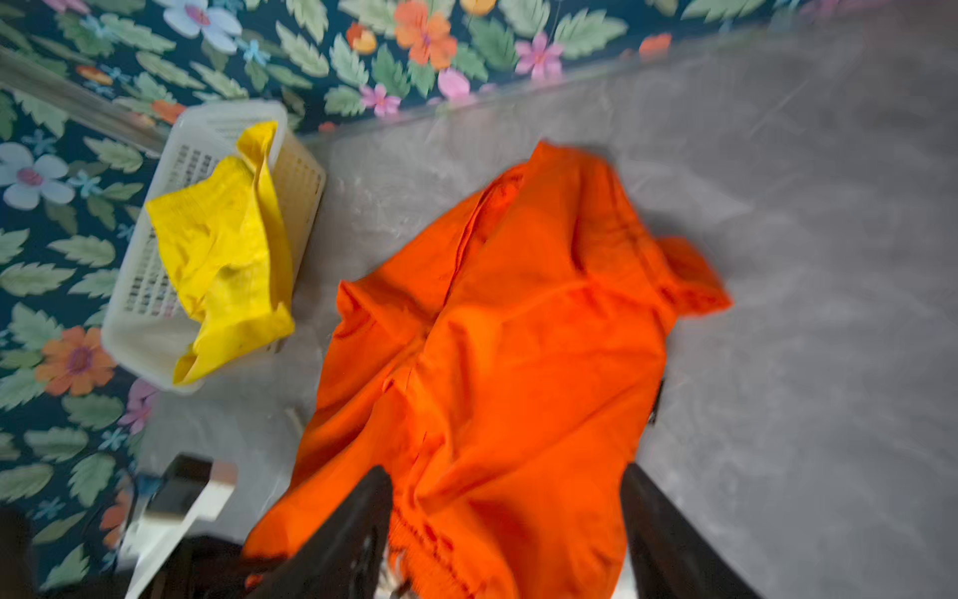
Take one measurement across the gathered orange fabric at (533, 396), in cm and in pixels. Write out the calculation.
True span ~ 34.7 cm
Edge pixels: (339, 325), (640, 435)
Span in pixels = sqrt((640 - 339)**2 + (435 - 325)**2) = 320 px
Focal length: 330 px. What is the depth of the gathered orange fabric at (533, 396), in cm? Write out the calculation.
Distance from the camera = focal length * true span / span in pixels = 330 * 34.7 / 320 = 35.8 cm
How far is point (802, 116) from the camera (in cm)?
29.7
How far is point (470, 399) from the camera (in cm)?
33.3
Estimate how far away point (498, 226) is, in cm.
35.4
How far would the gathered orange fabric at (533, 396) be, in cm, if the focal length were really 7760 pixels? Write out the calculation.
Distance from the camera = focal length * true span / span in pixels = 7760 * 34.7 / 320 = 841.5 cm
